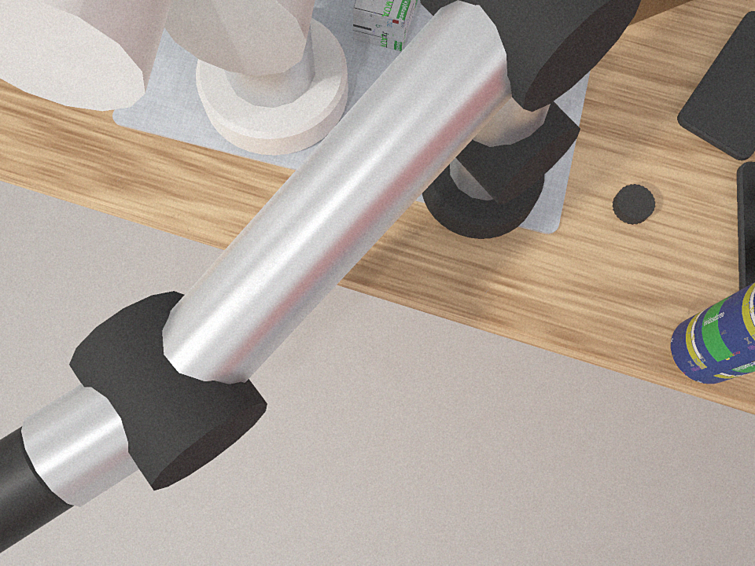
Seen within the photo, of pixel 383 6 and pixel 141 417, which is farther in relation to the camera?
pixel 383 6

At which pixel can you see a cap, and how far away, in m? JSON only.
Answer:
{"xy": [633, 203], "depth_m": 0.555}

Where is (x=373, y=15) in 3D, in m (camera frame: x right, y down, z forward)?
(-0.004, -0.224, 0.568)

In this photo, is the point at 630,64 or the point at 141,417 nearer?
the point at 141,417

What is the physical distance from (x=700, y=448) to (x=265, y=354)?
119.1cm

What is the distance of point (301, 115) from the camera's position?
1.780 feet

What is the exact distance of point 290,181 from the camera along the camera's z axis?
0.342 metres

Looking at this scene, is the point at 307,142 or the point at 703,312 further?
the point at 307,142

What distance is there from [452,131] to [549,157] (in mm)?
160

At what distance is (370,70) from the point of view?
1.959ft

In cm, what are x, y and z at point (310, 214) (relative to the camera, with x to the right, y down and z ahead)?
(-3.3, -3.3, 32.9)

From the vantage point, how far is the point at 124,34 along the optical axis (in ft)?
1.057

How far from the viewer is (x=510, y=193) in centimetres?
47.2

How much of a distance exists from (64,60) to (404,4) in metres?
0.316

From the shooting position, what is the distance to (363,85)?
0.592 metres

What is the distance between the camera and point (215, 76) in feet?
1.810

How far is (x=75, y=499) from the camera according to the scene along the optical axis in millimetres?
349

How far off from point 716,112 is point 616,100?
0.276 ft
